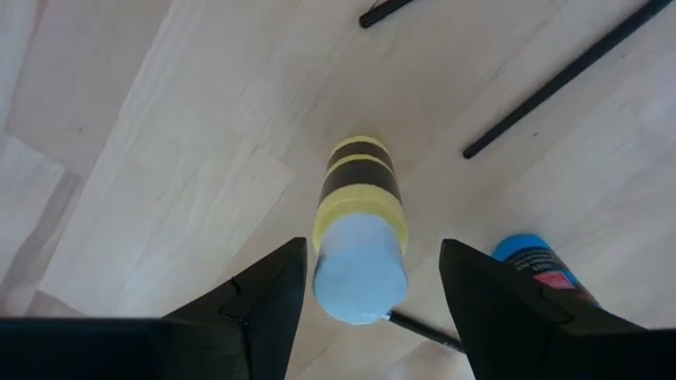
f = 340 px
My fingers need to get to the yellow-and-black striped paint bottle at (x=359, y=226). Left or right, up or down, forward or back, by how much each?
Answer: left: 0.2 inches, then up: 0.4 inches, then back: 0.2 inches
